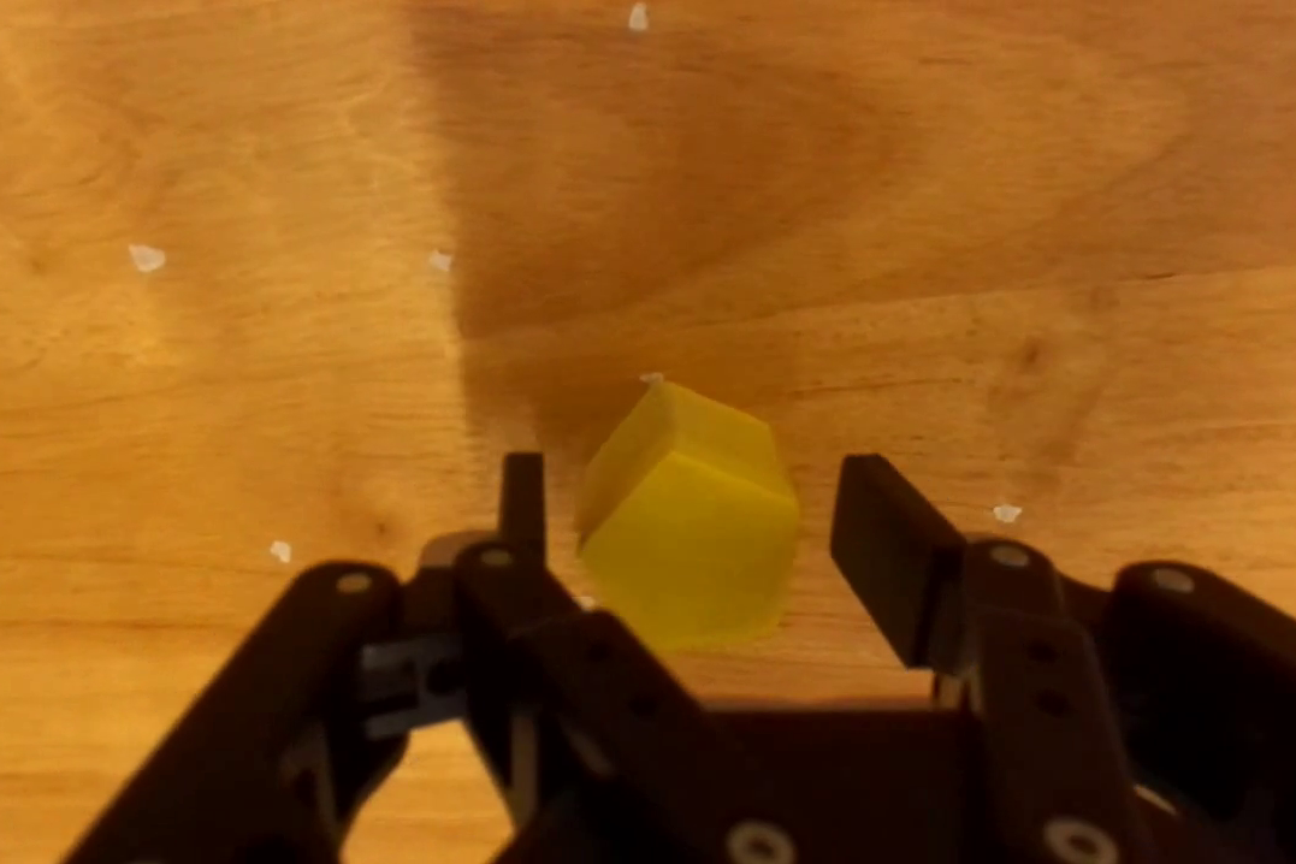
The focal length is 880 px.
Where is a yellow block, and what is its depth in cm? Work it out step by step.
Location: (700, 543)
Opposite edges: (578, 495), (797, 548)
Span in pixels = √((797 - 578)² + (548 - 495)²) = 225 px
Physical span ≈ 4.1 cm
Depth = focal length × physical span / span in pixels = 880 × 4.1 / 225 = 16.0 cm
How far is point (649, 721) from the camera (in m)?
0.083
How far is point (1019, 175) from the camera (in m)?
0.164
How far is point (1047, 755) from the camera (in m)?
0.077
